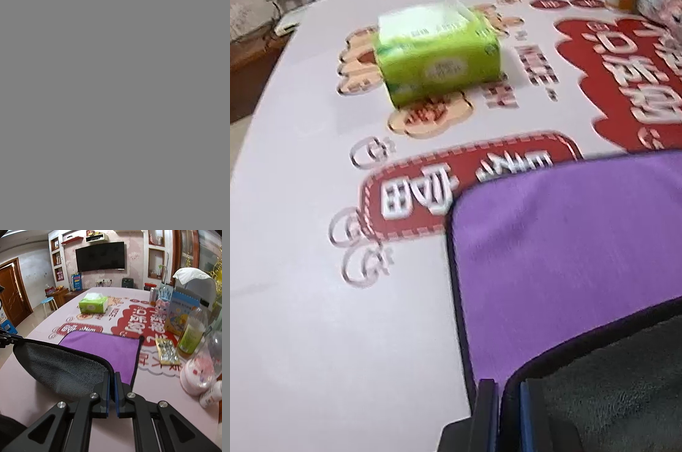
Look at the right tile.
How far are the green tissue pack at (437, 56) and the towel at (602, 243) from each other? Reply in plain English. Answer: distance from the green tissue pack at (437, 56) to the towel at (602, 243) is roughly 10.5 in
Depth comparison between point (618, 103) and the towel at (602, 243): which is farther? Reply in plain English. Answer: Comparing point (618, 103) with the towel at (602, 243), the object at greater depth is point (618, 103).
What's the distance to point (552, 121) from the camera position? Reply in plain English. Answer: Measured from the camera, point (552, 121) is 15.1 in away.
What is the Euclidean distance between point (528, 140) and the pink table at (308, 347)? Reply in plain English. Answer: The Euclidean distance from point (528, 140) to the pink table at (308, 347) measures 11.0 in.
